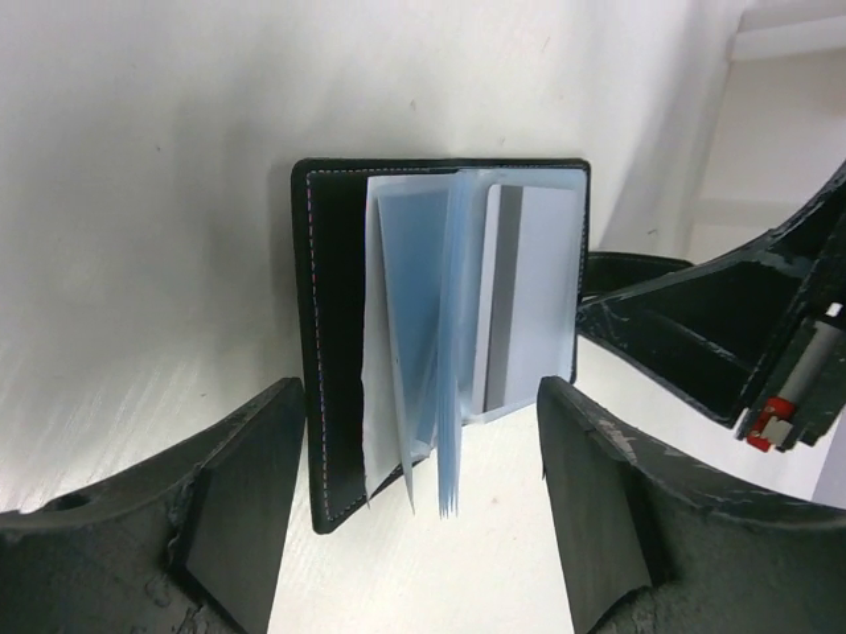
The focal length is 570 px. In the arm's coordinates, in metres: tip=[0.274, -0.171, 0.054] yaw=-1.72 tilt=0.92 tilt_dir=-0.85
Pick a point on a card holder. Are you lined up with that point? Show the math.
Card holder: at (339, 495)
Going straight down, the gripper lands at: (376, 372)
Gap right in the image ≈ -0.012 m
Gap up in the image ≈ -0.037 m
Image right, in the arm's axes = (cos(yaw), sin(yaw)) = (cos(-1.72), sin(-1.72)) = (-0.149, -0.989)
Image up, in the arm's axes = (-sin(yaw), cos(yaw)) = (0.989, -0.149)
Move = gap right × image right + gap up × image up = -0.012 × (-0.149, -0.989) + (-0.037) × (0.989, -0.149) = (-0.035, 0.017) m
Goal = tip + move = (0.274, -0.171) + (-0.035, 0.017) = (0.239, -0.154) m
Length of the move = √((-0.035)² + 0.017²) = 0.039 m
Lined up (within 0.02 m)? 0.039 ≥ 0.02, so no
